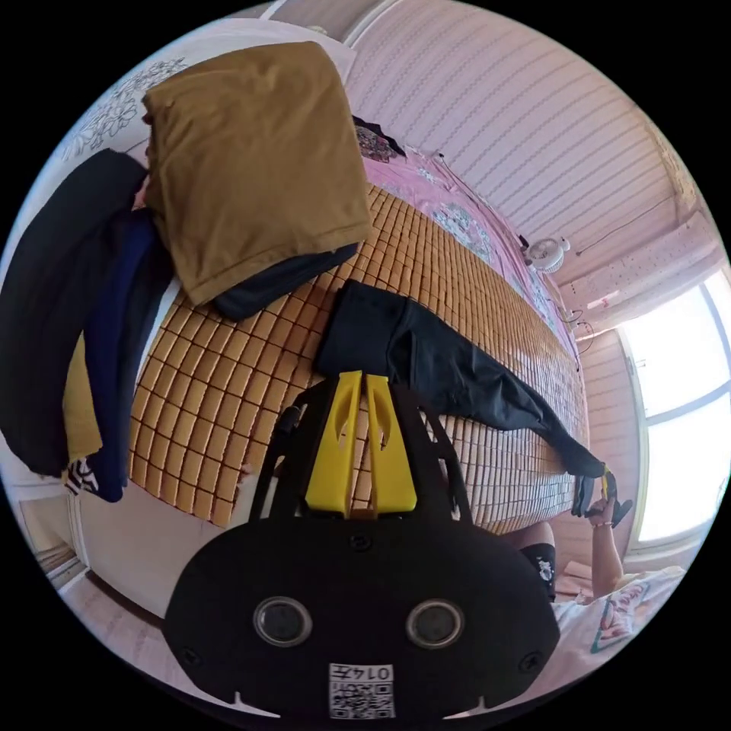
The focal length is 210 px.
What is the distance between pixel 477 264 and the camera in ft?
2.141

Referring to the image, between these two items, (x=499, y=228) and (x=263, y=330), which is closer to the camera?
(x=263, y=330)

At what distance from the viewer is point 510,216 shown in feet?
4.312

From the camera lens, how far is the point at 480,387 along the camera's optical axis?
1.395 ft

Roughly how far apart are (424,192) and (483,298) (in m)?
0.557

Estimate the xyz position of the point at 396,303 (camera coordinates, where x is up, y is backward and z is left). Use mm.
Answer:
(125, -373, -53)

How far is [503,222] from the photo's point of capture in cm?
116.0

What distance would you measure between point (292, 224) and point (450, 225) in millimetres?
753

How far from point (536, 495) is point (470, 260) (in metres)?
0.807

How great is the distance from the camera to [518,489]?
43.7cm

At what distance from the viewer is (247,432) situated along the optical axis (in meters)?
0.241

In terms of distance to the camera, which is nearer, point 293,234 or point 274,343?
point 293,234

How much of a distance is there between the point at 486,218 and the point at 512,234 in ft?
1.209

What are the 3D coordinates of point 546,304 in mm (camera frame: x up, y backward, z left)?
(417, -989, -1087)

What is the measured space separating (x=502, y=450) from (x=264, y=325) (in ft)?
1.842

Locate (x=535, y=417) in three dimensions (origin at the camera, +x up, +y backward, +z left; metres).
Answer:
(-0.131, -0.508, -0.496)

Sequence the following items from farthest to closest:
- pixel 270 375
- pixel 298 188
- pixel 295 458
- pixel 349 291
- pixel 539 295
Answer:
1. pixel 539 295
2. pixel 349 291
3. pixel 270 375
4. pixel 298 188
5. pixel 295 458

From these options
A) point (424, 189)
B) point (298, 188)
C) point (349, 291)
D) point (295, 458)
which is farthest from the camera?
point (424, 189)

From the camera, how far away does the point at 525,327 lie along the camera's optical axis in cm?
70.4

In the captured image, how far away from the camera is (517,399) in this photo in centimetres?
46.9

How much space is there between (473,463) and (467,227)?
0.944 metres

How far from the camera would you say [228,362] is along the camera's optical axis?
25.2 cm

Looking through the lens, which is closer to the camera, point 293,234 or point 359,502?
point 293,234
